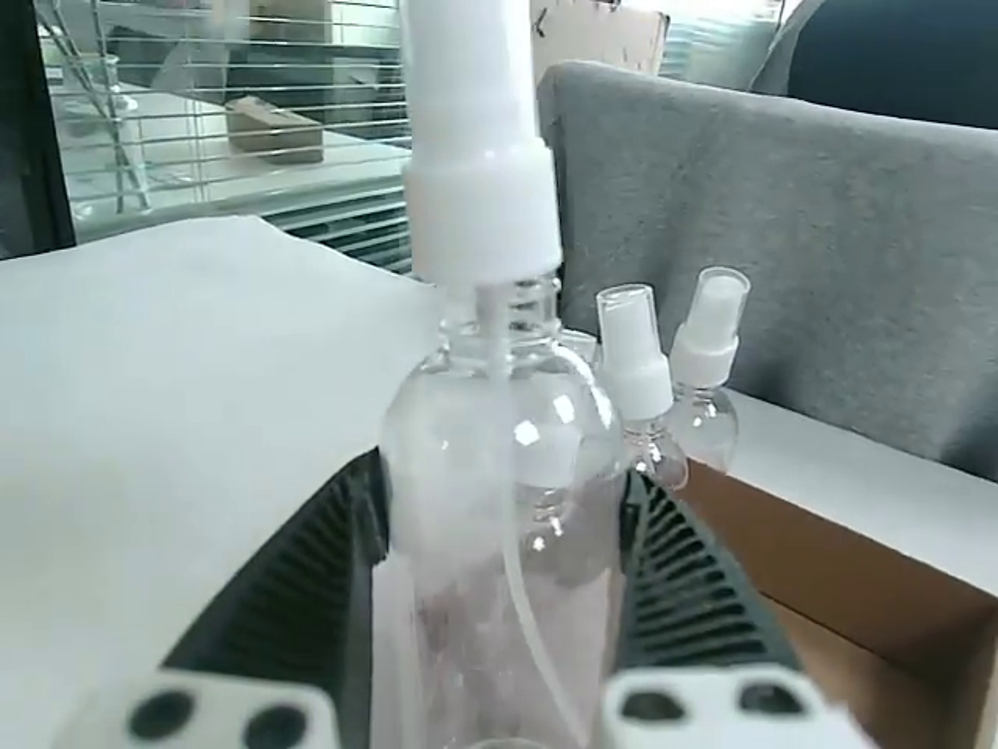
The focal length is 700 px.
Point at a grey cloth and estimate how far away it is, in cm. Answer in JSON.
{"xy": [858, 219], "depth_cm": 40.2}
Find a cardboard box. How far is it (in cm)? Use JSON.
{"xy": [892, 635], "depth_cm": 27.8}
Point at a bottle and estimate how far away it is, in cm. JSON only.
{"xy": [702, 420], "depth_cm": 29.0}
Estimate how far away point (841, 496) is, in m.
0.396
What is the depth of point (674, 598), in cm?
9.5
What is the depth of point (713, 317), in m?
0.263
